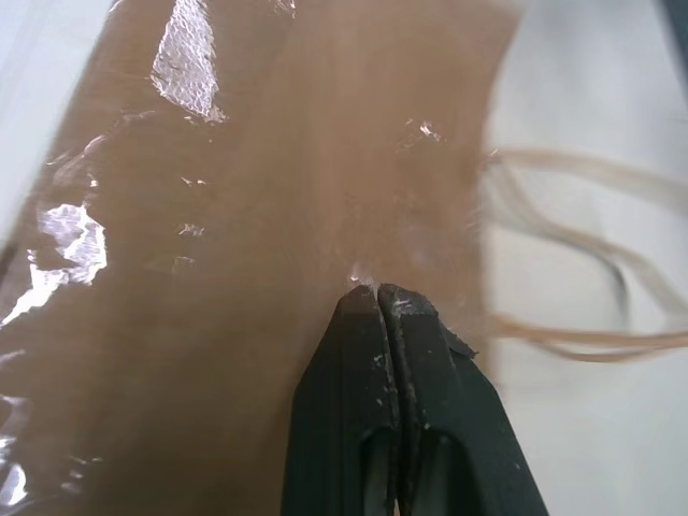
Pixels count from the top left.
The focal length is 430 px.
Query: What's the range from the camera to pixel (x=62, y=244)?
Options: 51mm | 20mm | 32mm | 82mm
Result: 82mm
Query: What's the range from the camera to pixel (x=286, y=299)?
Options: 158mm | 53mm | 31mm | 92mm
Result: 92mm
Query: What's the range from the camera to pixel (x=463, y=347)?
Options: 63mm | 42mm | 27mm
Result: 63mm
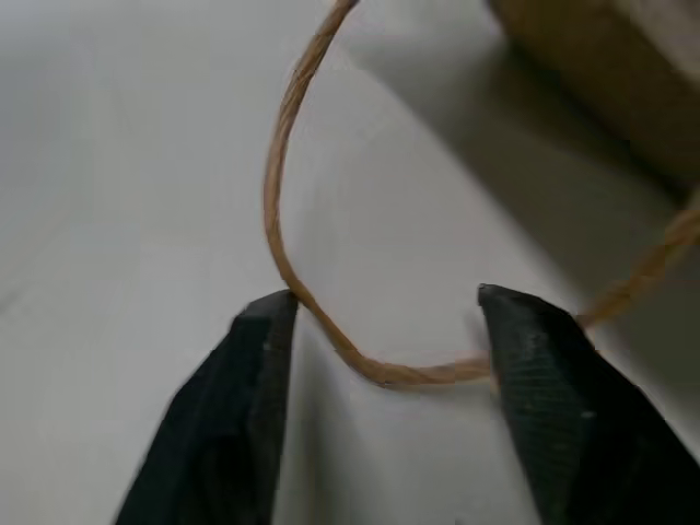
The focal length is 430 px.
Query: What's the range from the camera to pixel (x=265, y=509)?
Options: 70mm | 34mm | 147mm | 16mm
Result: 70mm
Query: What's the range from the camera to pixel (x=358, y=476)?
Options: 39mm | 97mm | 154mm | 61mm
Result: 97mm
Query: What's the range from the camera to pixel (x=502, y=386)?
Options: 85mm | 154mm
Result: 85mm
